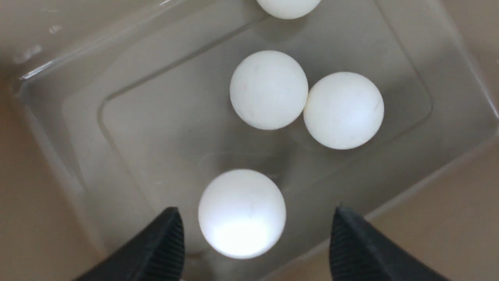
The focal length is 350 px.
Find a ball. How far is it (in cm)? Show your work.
Location: (269, 83)
Edge pixels: (241, 62), (297, 118)
Span in the image = √((297 - 241)² + (118 - 62)²) = 79 px
Actual span ≈ 4.0 cm
Distance from the camera = focal length · actual span / span in the image = 350 · 4.0 / 79 = 17.7 cm
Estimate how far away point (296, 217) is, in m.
0.203
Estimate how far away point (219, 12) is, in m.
0.204
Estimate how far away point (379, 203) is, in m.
0.209
